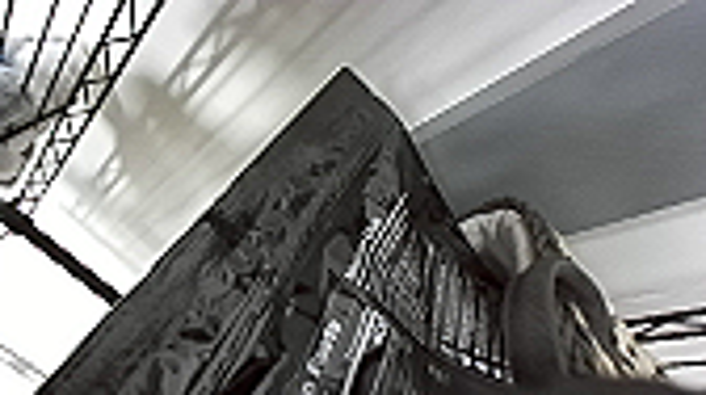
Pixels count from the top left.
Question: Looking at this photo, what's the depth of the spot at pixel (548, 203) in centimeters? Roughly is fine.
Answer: approximately 26 cm

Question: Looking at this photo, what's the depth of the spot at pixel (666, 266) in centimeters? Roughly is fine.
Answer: approximately 31 cm

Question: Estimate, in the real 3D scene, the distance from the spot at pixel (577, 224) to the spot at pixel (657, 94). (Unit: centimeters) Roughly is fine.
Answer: approximately 10 cm

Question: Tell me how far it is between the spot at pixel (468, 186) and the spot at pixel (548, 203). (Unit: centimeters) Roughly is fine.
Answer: approximately 6 cm

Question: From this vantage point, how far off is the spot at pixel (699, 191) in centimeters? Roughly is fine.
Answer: approximately 23 cm

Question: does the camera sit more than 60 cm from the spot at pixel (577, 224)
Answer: no

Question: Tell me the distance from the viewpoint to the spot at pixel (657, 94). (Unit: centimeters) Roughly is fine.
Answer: approximately 20 cm

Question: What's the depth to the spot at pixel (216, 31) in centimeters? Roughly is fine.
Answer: approximately 31 cm

